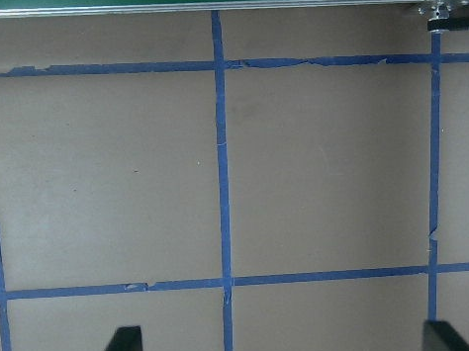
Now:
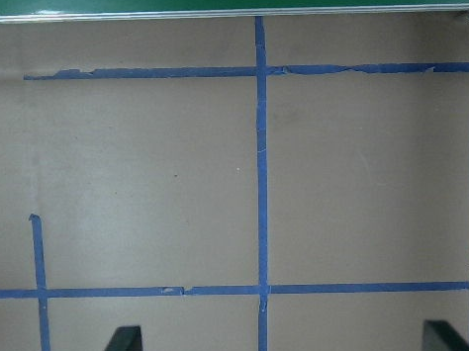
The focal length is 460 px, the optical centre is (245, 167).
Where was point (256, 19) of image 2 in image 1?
[213, 13]
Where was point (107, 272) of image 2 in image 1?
[68, 271]
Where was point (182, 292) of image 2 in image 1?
[146, 288]
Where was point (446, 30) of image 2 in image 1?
[397, 23]
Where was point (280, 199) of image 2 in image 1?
[241, 191]
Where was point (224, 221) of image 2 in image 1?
[186, 216]
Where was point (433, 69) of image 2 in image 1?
[386, 61]
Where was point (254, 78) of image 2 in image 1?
[212, 72]
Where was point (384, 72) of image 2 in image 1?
[339, 65]
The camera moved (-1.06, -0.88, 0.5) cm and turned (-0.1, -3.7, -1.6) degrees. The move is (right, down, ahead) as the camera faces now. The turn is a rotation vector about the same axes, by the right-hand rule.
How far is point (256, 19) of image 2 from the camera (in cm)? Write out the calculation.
Match in image 1: (213, 13)
Lens distortion: small
Corrected for the turn = (213, 13) rotated by (0.1, 3.7, 1.6) degrees = (247, 12)
Disparity in x = 247 - 256 = -9 px, too small to triangulate
Depth by eye ≈ 47.8 cm
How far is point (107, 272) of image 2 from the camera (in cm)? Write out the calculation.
Match in image 1: (68, 271)
Lens distortion: small
Corrected for the turn = (68, 271) rotated by (0.1, 3.7, 1.6) degrees = (99, 263)
Disparity in y = 263 - 272 = -9 px, too small to triangulate
Depth by eye ≈ 50.9 cm
